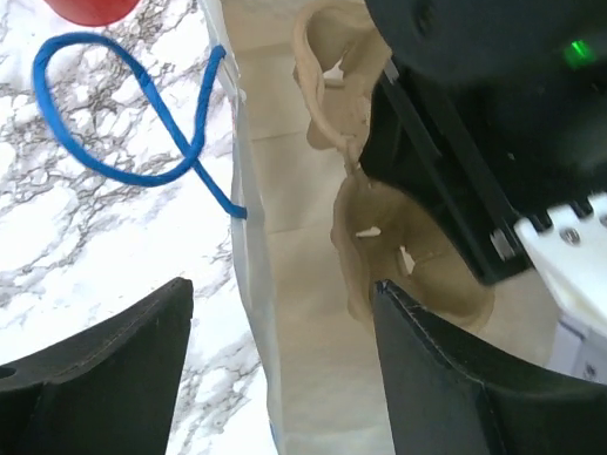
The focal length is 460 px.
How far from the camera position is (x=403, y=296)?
0.12 m

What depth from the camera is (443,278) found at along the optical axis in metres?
0.29

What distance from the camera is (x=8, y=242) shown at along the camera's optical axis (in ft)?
1.49

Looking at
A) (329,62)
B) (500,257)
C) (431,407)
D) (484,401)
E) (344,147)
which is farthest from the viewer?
(329,62)

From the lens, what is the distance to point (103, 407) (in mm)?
83

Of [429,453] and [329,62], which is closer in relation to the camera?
[429,453]

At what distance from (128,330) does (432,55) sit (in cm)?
8.2

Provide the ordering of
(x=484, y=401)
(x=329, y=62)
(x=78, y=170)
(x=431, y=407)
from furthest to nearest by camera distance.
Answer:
(x=78, y=170)
(x=329, y=62)
(x=431, y=407)
(x=484, y=401)

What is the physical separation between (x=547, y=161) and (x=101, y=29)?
44.5cm

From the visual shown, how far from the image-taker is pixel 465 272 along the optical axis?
0.28m

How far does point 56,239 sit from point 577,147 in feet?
1.50

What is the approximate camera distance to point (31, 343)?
458 millimetres

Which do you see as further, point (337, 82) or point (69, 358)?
point (337, 82)

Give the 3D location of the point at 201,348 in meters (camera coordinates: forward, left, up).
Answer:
(0.466, 0.104, -0.124)

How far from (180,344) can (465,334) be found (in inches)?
3.23

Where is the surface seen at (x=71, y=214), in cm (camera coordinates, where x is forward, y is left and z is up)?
(45.6, 23.2, 1.4)

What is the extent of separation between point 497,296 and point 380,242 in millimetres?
76

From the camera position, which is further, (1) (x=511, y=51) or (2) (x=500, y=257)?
(2) (x=500, y=257)

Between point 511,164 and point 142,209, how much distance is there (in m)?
0.38

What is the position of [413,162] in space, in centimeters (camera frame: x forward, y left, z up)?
(21.8, -5.2, 3.1)

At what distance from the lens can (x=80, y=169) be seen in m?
0.46

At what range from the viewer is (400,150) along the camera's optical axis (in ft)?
0.74

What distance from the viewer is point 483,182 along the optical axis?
16.3 cm
